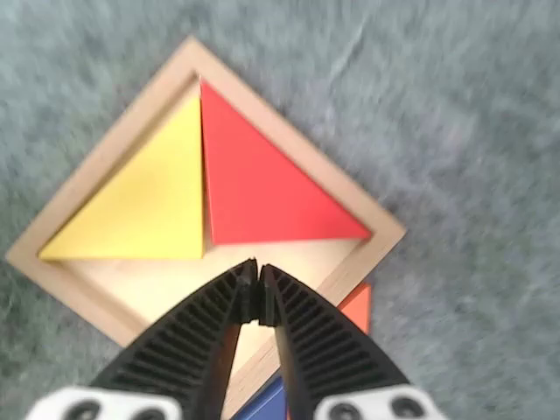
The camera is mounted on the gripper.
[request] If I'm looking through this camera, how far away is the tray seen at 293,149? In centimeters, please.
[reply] Depth: 16.3 centimeters.
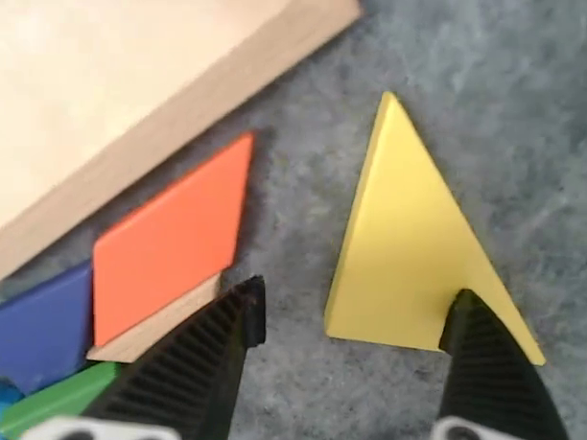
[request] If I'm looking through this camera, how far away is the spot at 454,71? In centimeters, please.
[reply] Depth: 9.8 centimeters.
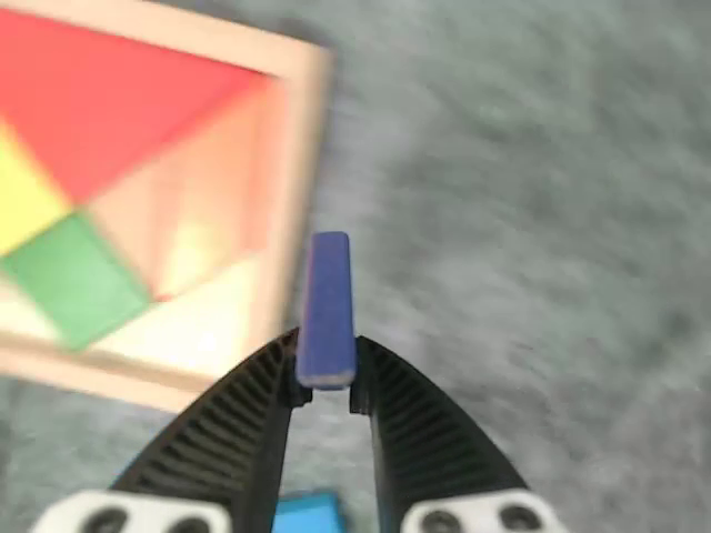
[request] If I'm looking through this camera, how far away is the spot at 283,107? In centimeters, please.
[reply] Depth: 13.4 centimeters.
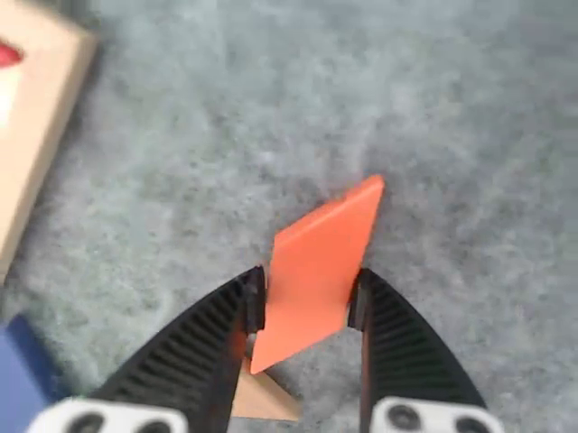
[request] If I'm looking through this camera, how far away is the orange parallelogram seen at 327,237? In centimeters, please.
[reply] Depth: 11.0 centimeters.
